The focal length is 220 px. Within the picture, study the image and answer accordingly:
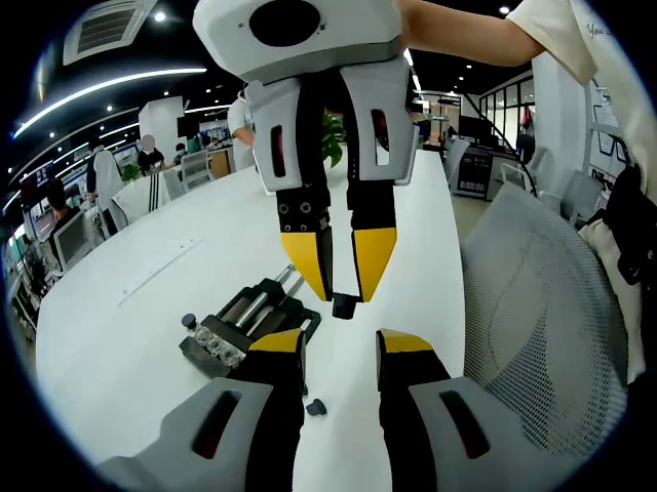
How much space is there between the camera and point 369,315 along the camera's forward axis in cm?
27.4

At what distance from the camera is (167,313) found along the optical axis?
10.66 inches

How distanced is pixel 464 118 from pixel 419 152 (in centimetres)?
194.8

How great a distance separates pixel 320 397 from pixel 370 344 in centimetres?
8.6

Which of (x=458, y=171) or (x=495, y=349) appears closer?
(x=495, y=349)

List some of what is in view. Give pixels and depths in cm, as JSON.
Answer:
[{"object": "loose stopper", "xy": [317, 406], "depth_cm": 15.9}]

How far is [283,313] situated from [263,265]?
0.153m

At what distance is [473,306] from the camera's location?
265mm

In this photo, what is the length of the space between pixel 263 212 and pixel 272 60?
572 mm

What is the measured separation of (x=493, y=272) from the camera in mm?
261

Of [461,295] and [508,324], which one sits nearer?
[508,324]

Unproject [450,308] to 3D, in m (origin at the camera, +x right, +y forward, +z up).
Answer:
(0.162, 0.266, -0.099)

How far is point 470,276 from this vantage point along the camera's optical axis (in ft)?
1.031

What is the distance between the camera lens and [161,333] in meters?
0.231

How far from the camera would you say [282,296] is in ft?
0.903

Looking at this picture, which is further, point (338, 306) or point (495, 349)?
point (495, 349)

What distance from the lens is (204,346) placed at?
0.181 meters

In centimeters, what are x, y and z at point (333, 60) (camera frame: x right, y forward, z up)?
(-0.1, 7.3, 7.8)
